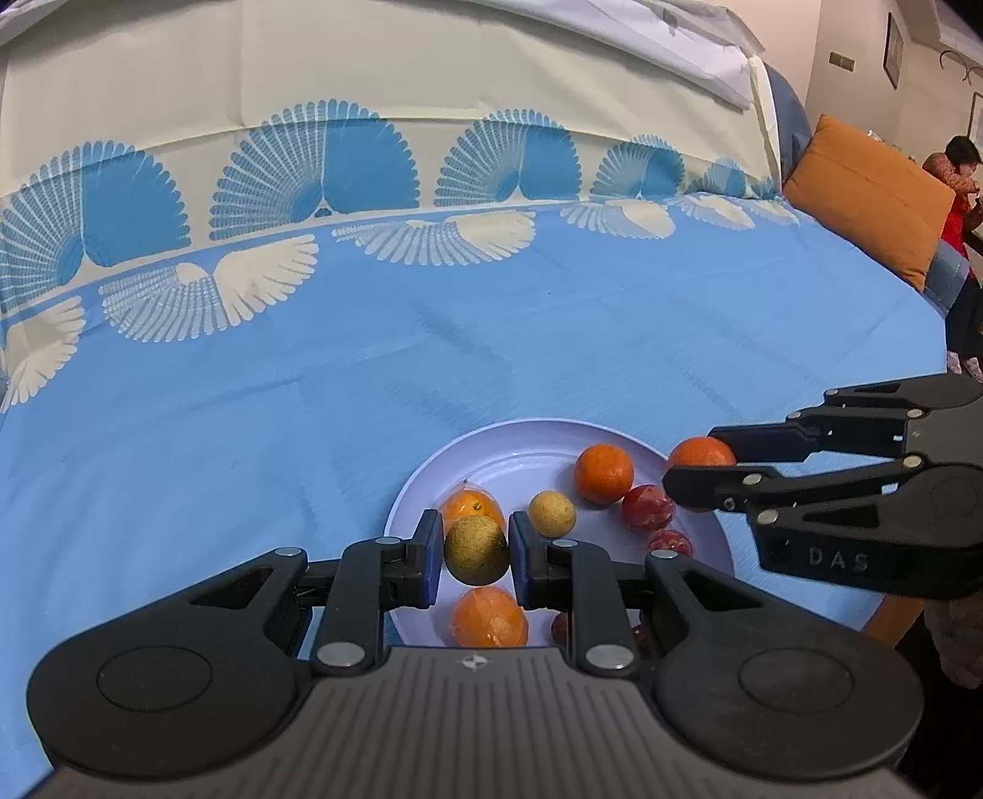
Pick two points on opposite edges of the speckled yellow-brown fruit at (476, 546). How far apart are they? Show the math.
True span ≈ 2.2 cm
Endpoints: (476, 515), (476, 586)
Apparent span = 586 - 515 = 71 px
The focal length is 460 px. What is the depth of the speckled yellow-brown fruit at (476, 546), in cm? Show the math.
Distance from the camera = focal length * true span / apparent span = 460 * 2.2 / 71 = 14.3 cm
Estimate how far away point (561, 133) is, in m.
0.632
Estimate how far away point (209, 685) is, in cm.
4.6
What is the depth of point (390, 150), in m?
0.518
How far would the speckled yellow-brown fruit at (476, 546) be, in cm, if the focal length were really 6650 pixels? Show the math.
Distance from the camera = focal length * true span / apparent span = 6650 * 2.2 / 71 = 206.1 cm
